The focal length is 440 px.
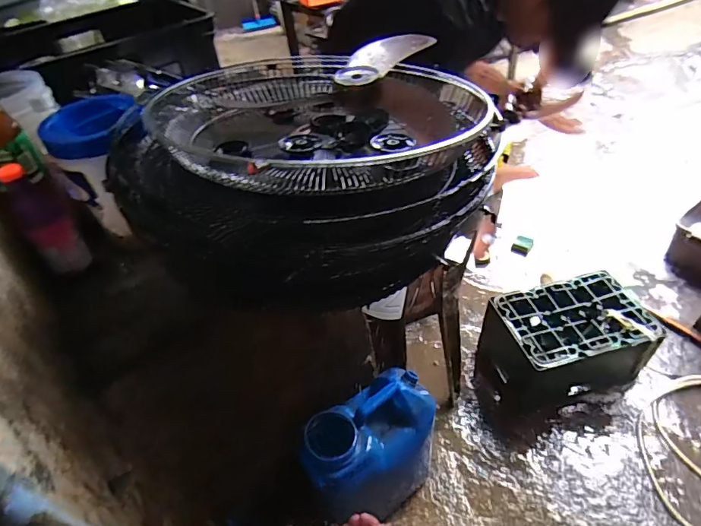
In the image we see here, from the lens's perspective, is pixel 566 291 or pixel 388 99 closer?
pixel 388 99

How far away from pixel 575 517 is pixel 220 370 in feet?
3.320

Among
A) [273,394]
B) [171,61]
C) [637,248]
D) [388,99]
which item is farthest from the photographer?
[637,248]

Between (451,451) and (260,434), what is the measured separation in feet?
2.124

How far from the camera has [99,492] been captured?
0.476 metres

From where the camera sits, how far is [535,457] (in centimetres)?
127.5

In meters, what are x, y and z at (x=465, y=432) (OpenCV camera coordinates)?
(0.350, 0.516, 1.347)

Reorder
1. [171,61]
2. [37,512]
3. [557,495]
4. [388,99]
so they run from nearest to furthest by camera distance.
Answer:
[37,512] → [388,99] → [171,61] → [557,495]

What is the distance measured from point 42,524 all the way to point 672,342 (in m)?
1.789

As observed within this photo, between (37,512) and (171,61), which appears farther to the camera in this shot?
(171,61)

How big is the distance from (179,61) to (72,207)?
477 millimetres

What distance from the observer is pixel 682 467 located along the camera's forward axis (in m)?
1.217

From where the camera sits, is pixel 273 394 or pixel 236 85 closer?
pixel 236 85

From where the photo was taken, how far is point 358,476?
943 millimetres

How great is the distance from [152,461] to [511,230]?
1.955 meters

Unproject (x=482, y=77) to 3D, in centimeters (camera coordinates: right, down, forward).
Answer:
(41.4, -57.9, 138.3)

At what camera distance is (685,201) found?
2.286 metres

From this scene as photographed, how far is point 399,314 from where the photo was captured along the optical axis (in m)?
1.157

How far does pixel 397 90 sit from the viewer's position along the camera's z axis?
0.637 metres

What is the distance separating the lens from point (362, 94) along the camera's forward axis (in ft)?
2.104

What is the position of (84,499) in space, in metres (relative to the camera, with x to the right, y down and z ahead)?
(-0.259, 0.230, 0.430)

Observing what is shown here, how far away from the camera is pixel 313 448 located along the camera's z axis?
92.1 centimetres

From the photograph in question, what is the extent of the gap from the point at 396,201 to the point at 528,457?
42.68 inches
